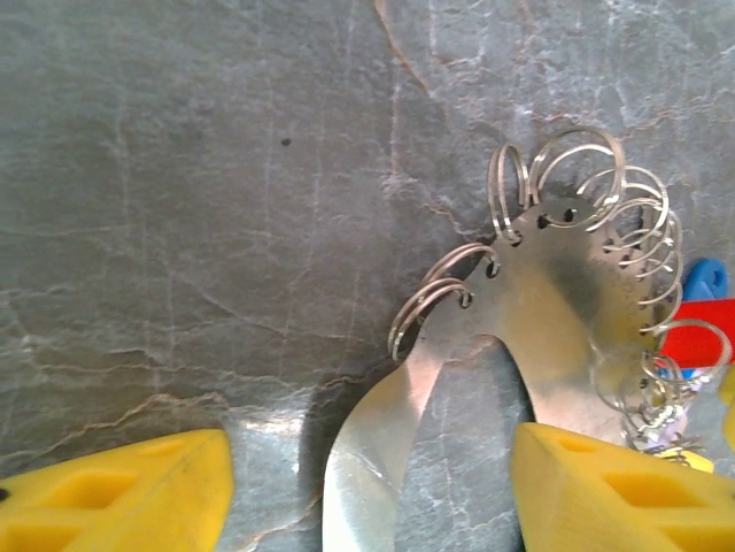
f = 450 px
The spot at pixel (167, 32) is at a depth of 7.1 cm.
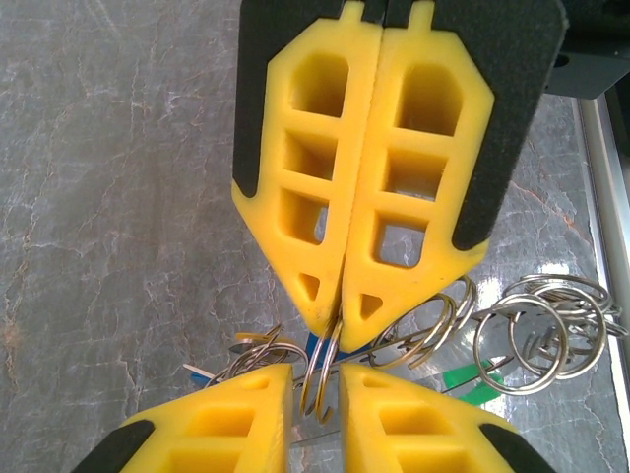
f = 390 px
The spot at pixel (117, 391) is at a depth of 22.1 cm.
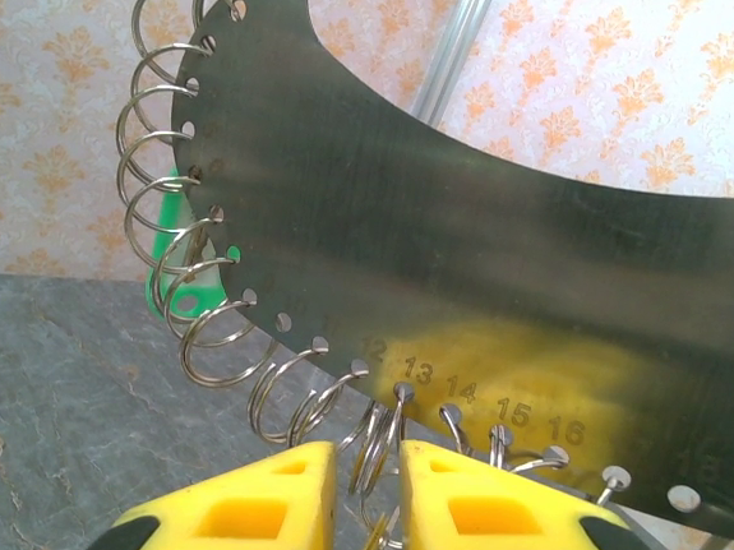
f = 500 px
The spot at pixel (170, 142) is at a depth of 11.2 cm.
